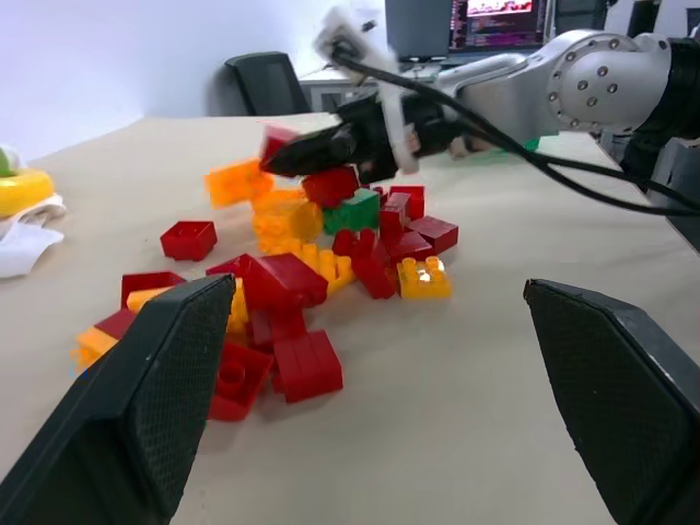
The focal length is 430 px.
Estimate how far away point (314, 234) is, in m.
0.357
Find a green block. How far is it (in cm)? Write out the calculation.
Pixel: (358, 212)
Endpoints: (323, 215), (378, 207)
Size in the image = √((378 − 323)² + (215 − 207)²) = 56 px
True size ≈ 4.5 cm
Depth = focal length × true size / size in the image = 430 × 4.5 / 56 = 34.6 cm
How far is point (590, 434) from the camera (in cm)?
7.8
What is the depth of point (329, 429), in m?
0.202
